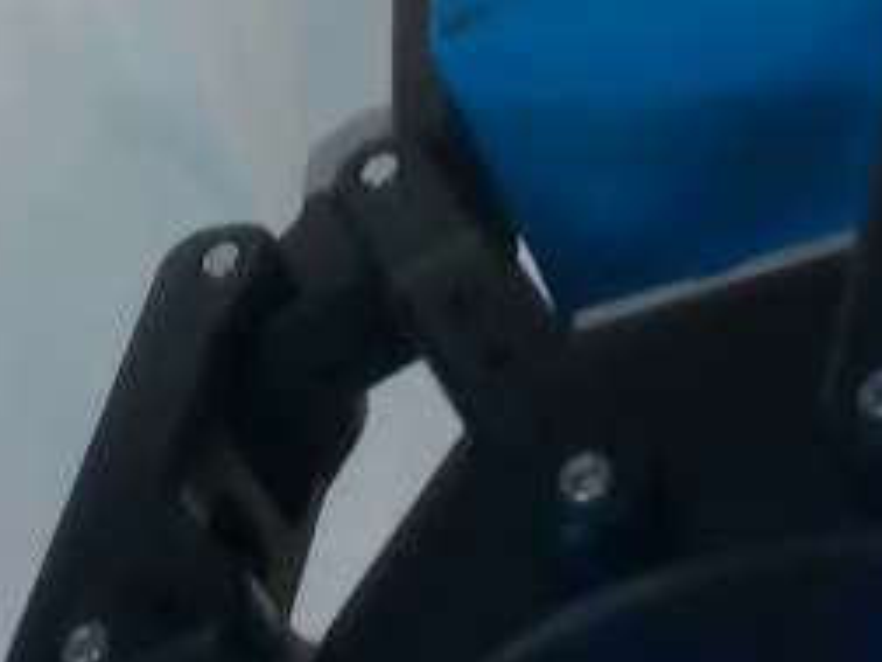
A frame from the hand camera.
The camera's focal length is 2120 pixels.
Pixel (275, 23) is 0cm above the work surface.
